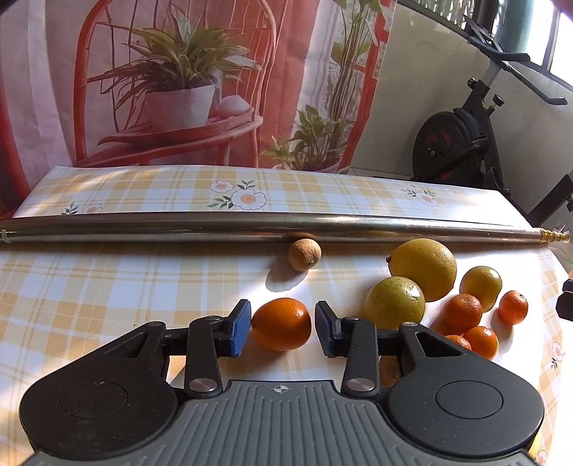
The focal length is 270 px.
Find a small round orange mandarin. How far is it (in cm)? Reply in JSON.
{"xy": [281, 323], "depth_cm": 15.3}
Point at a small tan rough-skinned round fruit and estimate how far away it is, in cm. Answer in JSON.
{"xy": [304, 253], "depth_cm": 21.3}
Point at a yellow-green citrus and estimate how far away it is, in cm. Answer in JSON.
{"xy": [395, 302], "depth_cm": 17.0}
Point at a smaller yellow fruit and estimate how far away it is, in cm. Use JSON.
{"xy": [481, 283], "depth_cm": 19.6}
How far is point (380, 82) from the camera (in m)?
1.074
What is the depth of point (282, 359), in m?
0.168
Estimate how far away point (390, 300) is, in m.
0.171
